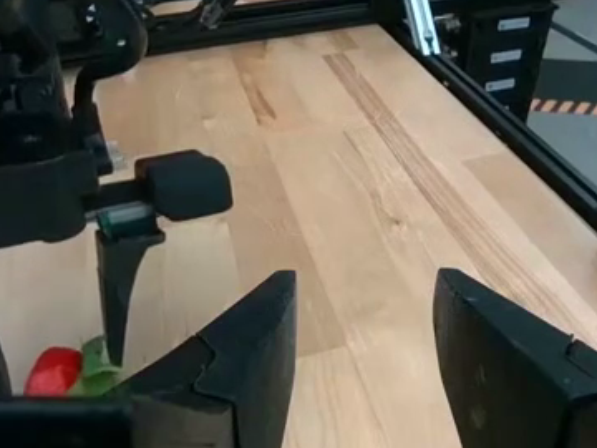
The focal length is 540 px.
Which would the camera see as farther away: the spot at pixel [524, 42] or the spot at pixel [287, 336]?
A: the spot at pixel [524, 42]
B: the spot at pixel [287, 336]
A
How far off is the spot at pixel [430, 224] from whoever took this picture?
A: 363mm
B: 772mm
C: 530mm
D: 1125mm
A
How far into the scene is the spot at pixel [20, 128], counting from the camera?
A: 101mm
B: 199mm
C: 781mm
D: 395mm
B
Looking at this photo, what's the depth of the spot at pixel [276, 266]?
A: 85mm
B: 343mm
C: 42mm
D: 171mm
B
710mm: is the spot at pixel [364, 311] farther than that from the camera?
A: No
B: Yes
A
